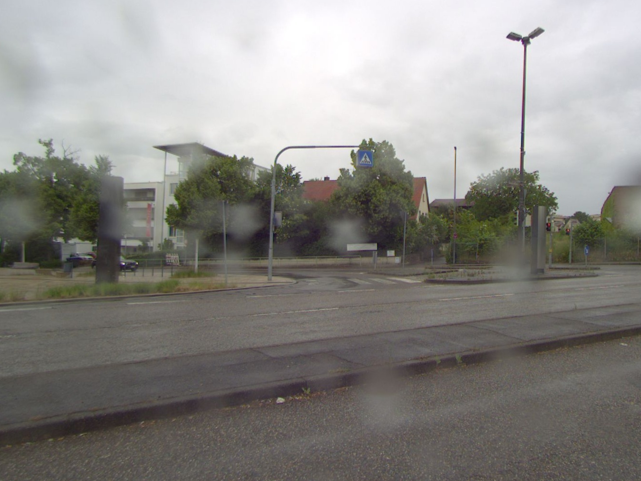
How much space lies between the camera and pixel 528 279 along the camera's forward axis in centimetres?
1675

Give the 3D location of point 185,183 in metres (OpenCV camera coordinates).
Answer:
(-7.84, -3.23, 27.65)

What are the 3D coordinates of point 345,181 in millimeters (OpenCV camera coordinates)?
(2277, -5184, 43161)

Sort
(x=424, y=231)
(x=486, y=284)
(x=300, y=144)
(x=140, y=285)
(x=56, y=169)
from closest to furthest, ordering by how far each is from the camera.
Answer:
(x=140, y=285) < (x=486, y=284) < (x=300, y=144) < (x=424, y=231) < (x=56, y=169)

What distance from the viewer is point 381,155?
140 feet

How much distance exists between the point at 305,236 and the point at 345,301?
37.4m

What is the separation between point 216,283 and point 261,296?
4066 millimetres

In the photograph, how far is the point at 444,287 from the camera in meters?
14.0

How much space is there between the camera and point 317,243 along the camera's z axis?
47244 mm

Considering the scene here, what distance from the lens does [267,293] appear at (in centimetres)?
1250

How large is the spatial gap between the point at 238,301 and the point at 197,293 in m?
2.09

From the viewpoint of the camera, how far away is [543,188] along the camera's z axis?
254ft

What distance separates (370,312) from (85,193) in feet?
90.0

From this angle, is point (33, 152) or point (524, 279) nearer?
point (524, 279)

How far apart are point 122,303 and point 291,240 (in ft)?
123

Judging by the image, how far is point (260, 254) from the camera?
49169 millimetres

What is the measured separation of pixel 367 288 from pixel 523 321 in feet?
22.0

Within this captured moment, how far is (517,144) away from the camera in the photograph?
20318 millimetres

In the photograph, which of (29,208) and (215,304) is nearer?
(215,304)

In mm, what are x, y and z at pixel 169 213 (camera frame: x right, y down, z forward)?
(-8686, -1492, 27269)

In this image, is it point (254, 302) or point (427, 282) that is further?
point (427, 282)

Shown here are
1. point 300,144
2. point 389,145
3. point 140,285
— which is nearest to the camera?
point 140,285

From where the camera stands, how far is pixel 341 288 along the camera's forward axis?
13.9 metres
